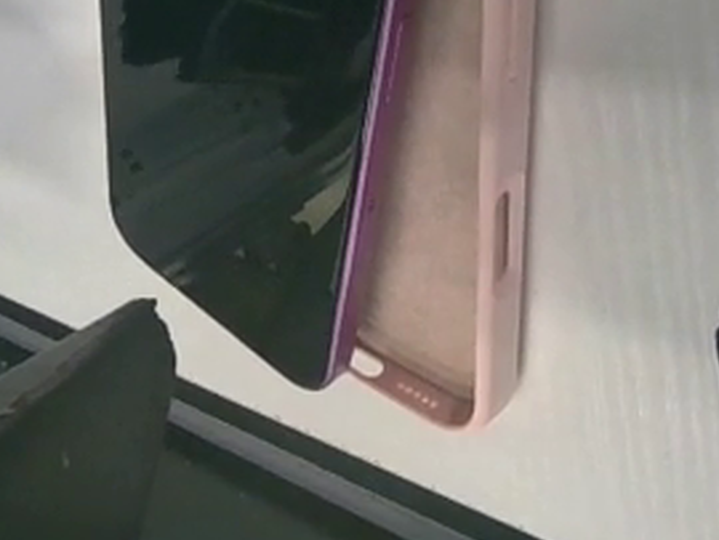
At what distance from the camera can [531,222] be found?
18.2cm

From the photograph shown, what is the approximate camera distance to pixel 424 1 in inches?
6.71

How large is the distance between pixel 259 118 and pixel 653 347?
0.082m

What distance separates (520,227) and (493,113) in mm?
24

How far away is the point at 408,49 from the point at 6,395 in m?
0.097

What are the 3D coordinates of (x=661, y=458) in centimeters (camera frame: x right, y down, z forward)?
(5.6, 3.5, 18.9)

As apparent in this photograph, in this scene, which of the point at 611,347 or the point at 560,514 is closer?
the point at 611,347

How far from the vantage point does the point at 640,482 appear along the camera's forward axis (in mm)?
196

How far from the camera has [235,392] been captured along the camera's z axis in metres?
0.298

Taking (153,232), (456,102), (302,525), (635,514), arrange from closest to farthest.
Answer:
1. (456,102)
2. (635,514)
3. (153,232)
4. (302,525)

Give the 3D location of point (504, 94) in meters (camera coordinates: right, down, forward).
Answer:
(0.024, -0.029, 0.167)

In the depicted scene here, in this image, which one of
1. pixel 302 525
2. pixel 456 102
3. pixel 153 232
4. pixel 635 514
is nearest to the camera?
pixel 456 102

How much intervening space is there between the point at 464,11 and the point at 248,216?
6.7 cm

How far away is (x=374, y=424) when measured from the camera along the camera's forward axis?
0.254 metres

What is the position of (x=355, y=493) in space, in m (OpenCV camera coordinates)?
(0.000, 0.060, 0.287)

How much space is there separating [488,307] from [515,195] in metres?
0.024

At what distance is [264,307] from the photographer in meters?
0.224

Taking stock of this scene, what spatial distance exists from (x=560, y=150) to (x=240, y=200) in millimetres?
71

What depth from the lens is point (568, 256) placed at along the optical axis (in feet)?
0.589

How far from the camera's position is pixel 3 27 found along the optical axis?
0.923 feet

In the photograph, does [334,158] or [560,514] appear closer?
[334,158]

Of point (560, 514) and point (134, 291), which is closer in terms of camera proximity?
point (560, 514)

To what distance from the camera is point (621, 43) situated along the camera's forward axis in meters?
0.149
